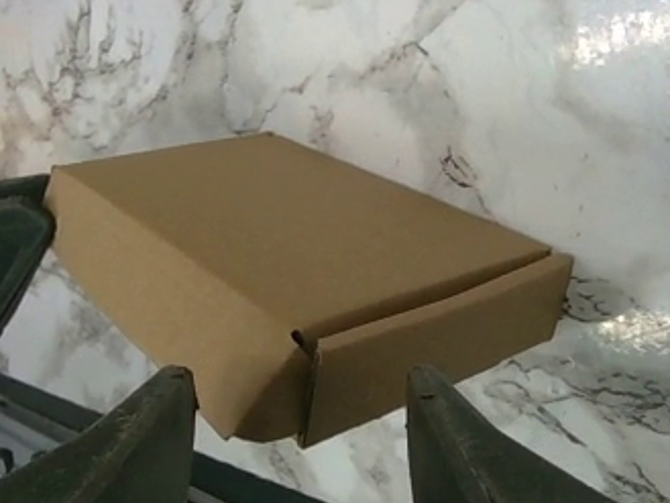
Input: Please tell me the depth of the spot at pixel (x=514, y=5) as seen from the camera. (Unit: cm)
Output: I'd estimate 20.2 cm.
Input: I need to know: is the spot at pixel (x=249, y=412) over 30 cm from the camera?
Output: No
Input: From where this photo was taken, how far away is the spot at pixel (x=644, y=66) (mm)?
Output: I'd say 178 mm.
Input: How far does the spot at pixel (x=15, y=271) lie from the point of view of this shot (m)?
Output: Somewhere near 0.243 m.
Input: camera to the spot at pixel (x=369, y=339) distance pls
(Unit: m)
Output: About 0.160 m.
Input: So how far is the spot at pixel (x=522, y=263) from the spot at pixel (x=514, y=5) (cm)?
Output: approx 6.5 cm
